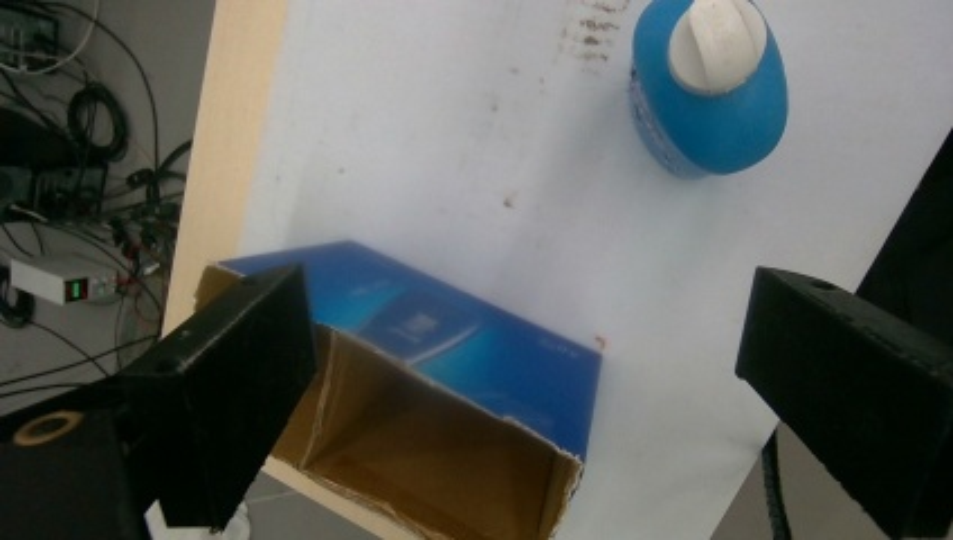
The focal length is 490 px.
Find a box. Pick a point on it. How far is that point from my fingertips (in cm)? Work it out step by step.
Where the fingertips would meet: pixel (521, 298), depth ≈ 11.2 cm
Box: pixel (439, 430), depth ≈ 38.0 cm
Ahead = object depth − fingertip depth = 38.0 − 11.2 = 26.8 cm
Right of the fingertips ≈ -3.8 cm
Down from the fingertips ≈ 12.0 cm
Straight-line distance = √(ahead² + right² + down²) = √(26.8² + (-3.8)² + 12.0²) = 29.6 cm
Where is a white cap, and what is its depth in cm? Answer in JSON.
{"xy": [720, 34], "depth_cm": 16.8}
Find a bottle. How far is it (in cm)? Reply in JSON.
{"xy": [709, 84], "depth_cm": 17.9}
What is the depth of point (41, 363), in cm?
164.7
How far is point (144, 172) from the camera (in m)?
1.397
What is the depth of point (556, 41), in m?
0.368
